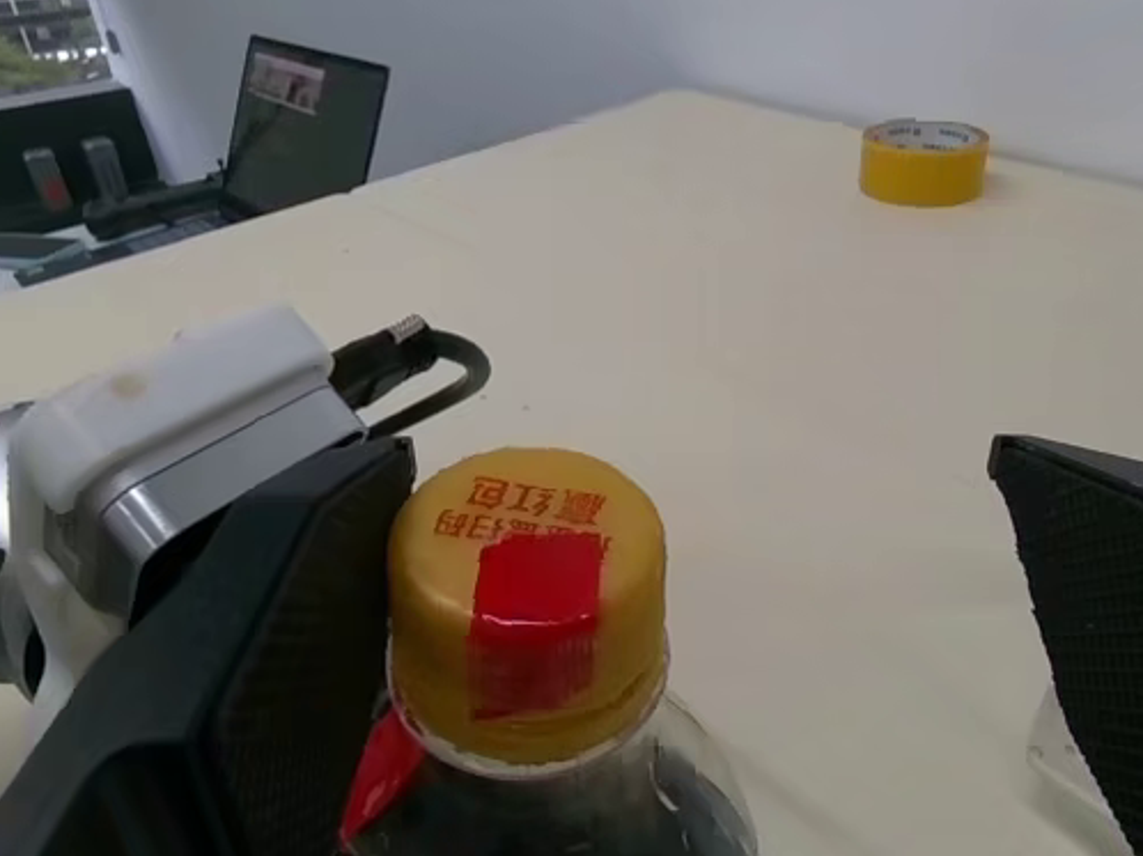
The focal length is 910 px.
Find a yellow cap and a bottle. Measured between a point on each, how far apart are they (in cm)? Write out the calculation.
Yellow cap: at (526, 551), depth ≈ 8.9 cm
Bottle: at (538, 790), depth ≈ 9.0 cm
Difference in the image plane ≈ 2.4 cm
Depth difference = 9.0 - 8.9 = 0.1 cm
Straight-line distance = √(difference in the image plane² + depth difference²) = √(2.4² + 0.1²) = 2.4 cm
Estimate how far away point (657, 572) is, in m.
0.091
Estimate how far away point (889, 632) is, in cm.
31.1
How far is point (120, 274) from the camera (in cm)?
65.5
